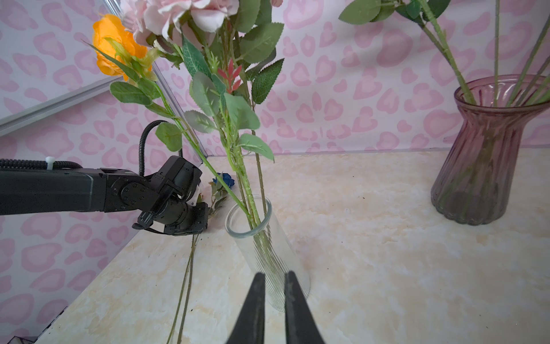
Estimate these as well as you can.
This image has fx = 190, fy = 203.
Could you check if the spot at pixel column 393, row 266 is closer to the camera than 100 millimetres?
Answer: No.
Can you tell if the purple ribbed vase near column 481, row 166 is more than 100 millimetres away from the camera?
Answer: Yes.
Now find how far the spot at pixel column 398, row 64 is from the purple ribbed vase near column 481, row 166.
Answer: ~282 millimetres.
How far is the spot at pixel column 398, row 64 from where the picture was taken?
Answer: ~453 millimetres.
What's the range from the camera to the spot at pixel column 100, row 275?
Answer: ~550 millimetres.
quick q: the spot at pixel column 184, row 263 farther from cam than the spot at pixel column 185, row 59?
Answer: Yes.
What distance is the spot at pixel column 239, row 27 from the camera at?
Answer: ~181 millimetres.
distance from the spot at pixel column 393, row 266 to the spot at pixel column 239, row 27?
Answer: ~403 millimetres.
